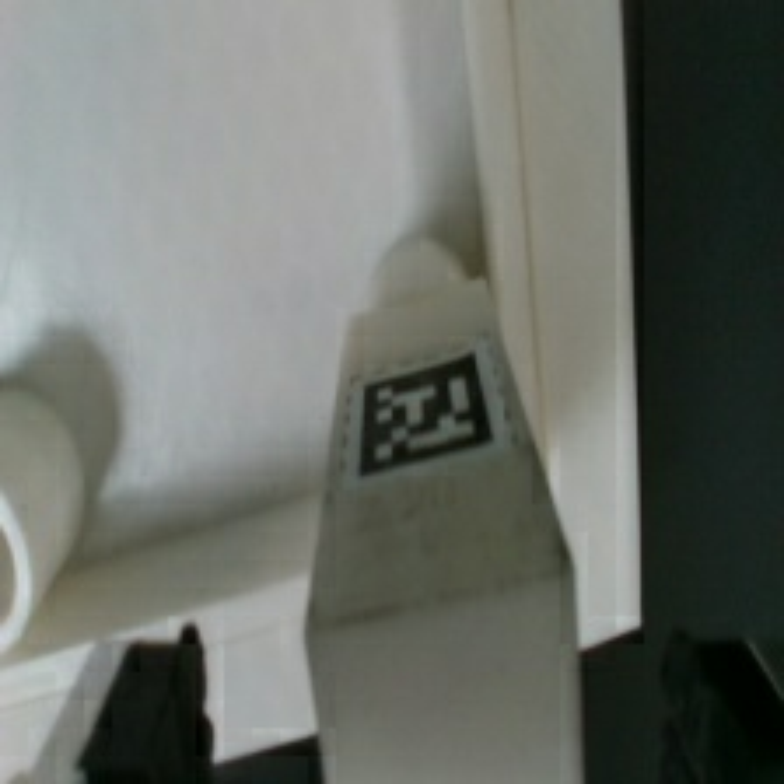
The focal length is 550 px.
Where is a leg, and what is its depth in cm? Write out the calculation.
Pixel: (439, 526)
Endpoints: (323, 512), (554, 512)
Apparent size = 554 - 323 = 231 px
Actual size: about 3.0 cm
Distance from the camera = focal length * actual size / apparent size = 550 * 3.0 / 231 = 7.1 cm
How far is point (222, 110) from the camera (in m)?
0.135
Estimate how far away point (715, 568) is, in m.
0.166
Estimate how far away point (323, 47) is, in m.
0.132
